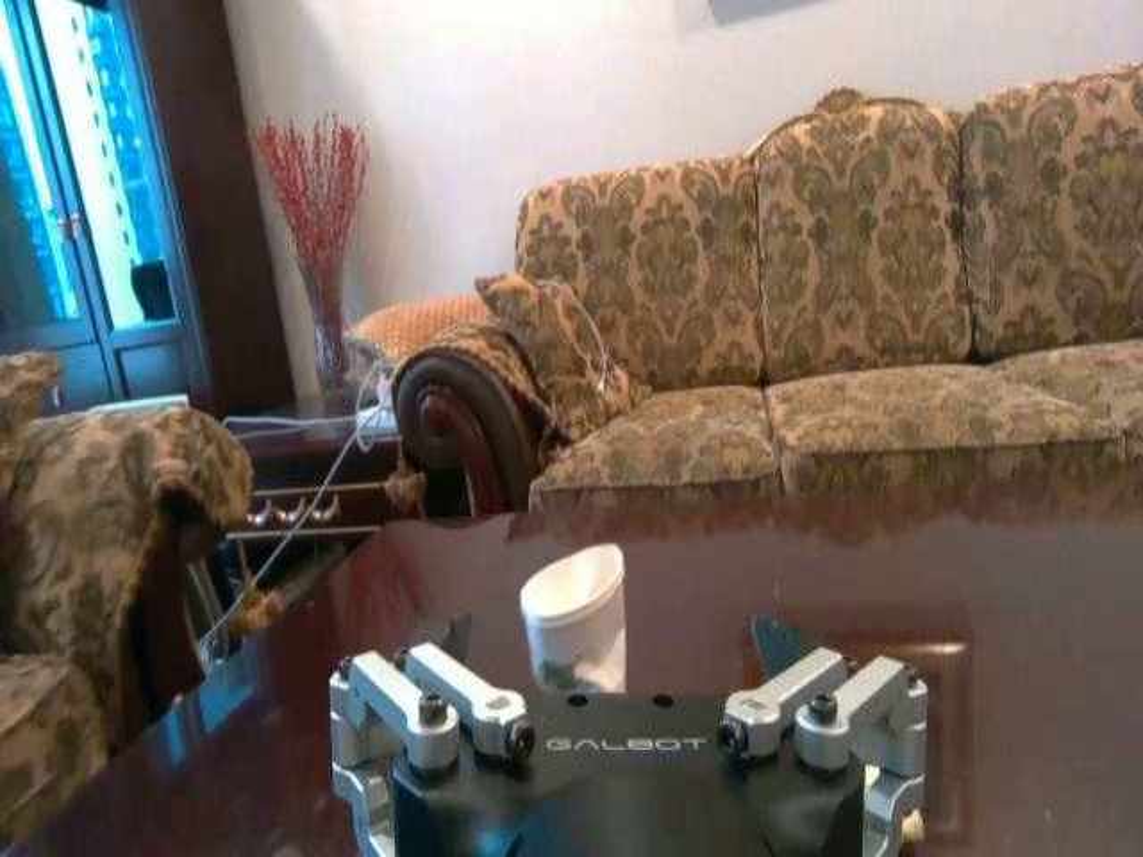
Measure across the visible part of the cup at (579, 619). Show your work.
Real span ≈ 6.7 cm
Opposite edges: (524, 621), (626, 618)
Apparent span = √((626 − 524)² + (621 − 618)²) = 102 px
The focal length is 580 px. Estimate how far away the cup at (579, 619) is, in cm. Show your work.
Distance = focal length × real span ÷ apparent span = 580 × 6.7 ÷ 102 = 38.1 cm
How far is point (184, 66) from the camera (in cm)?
201.2
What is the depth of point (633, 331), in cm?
168.6
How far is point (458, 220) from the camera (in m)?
2.135
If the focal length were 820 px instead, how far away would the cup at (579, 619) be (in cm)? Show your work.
Distance = focal length × real span ÷ apparent span = 820 × 6.7 ÷ 102 = 53.9 cm
